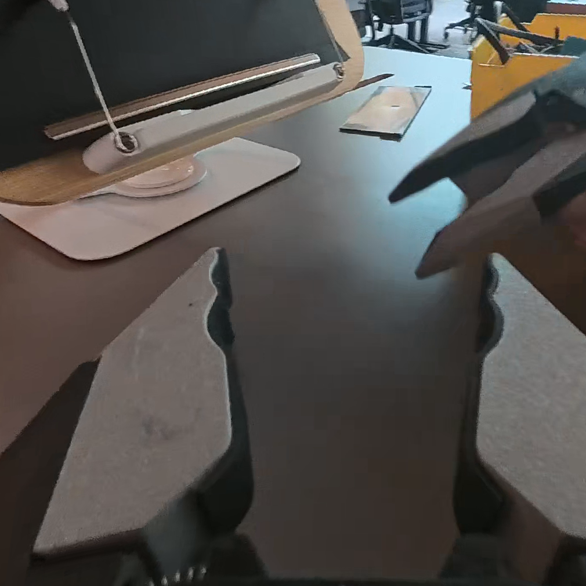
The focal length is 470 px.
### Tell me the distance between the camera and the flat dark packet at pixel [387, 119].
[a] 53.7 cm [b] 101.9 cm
a

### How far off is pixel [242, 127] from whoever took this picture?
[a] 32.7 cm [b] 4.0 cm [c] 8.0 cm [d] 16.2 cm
a

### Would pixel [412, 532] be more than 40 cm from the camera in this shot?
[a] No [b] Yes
a

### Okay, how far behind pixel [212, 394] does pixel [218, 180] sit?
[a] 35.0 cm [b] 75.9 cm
a

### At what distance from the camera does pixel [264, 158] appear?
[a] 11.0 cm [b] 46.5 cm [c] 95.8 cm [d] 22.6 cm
b

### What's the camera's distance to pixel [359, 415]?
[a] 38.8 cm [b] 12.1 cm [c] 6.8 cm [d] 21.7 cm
d

